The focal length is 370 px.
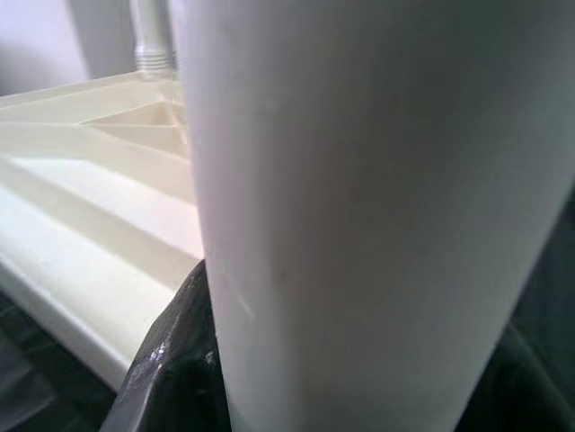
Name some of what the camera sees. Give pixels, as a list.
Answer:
- leg (359, 216)

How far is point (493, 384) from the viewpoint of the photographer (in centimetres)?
6.1

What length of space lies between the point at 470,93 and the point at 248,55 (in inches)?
1.05

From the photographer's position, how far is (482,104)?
0.04m

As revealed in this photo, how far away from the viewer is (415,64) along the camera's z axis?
0.04 metres

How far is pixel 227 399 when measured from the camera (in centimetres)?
6.2

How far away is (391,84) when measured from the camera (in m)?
0.04

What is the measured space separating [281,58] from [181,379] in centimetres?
5.0

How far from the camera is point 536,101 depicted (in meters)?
0.04

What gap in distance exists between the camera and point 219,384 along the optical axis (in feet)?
0.20

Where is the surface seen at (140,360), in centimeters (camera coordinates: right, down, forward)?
(-2.5, 2.5, 6.1)

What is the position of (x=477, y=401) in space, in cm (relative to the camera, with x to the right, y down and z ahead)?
(3.3, 3.3, 6.2)

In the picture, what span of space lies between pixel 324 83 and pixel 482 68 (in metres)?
0.02

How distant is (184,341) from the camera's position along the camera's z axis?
6.0 cm
